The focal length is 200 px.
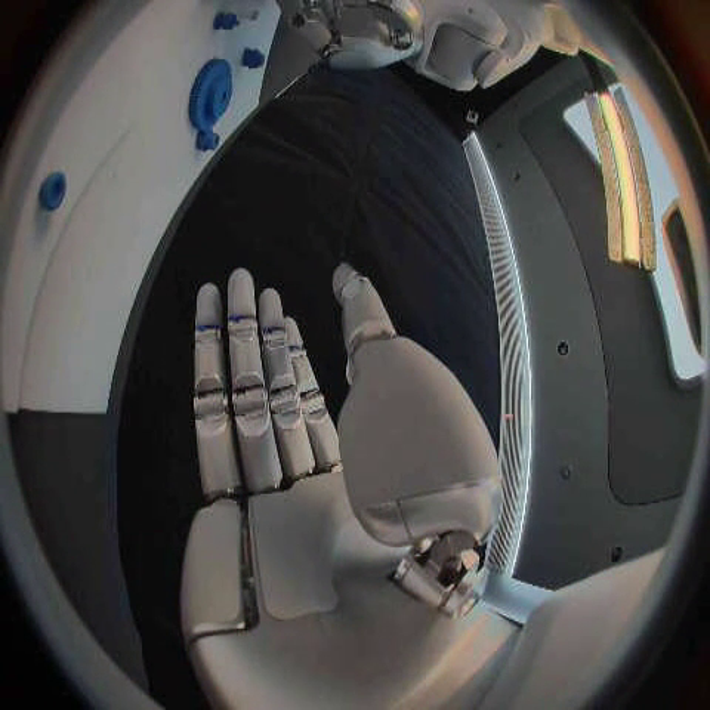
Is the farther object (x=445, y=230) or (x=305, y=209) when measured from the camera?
(x=445, y=230)

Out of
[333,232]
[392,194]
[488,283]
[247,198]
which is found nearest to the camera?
[247,198]

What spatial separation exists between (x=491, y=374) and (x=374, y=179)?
1.094 metres

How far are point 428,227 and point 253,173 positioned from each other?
85.8 centimetres

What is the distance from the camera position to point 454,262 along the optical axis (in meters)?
1.000

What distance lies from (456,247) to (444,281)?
299mm

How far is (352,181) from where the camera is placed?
73.1 centimetres

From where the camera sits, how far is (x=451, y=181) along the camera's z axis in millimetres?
1228

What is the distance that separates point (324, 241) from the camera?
625 mm

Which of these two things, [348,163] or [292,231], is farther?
[348,163]

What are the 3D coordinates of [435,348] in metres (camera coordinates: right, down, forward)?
(0.374, -0.027, 0.827)

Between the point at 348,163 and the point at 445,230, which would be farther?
the point at 445,230

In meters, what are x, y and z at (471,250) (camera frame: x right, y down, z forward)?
(0.819, -0.575, 1.131)

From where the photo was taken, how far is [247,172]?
0.489 meters

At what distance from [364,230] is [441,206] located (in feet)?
2.368

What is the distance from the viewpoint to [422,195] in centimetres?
97.1

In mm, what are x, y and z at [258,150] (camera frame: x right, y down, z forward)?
(-329, -585, 511)

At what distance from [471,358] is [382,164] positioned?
3.126ft

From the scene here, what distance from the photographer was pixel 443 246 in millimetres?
971

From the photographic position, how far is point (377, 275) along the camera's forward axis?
72.6 cm

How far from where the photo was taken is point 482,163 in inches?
61.25

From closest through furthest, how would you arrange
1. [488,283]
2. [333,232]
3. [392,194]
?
[333,232] < [392,194] < [488,283]

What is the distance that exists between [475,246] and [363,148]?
94.3 cm
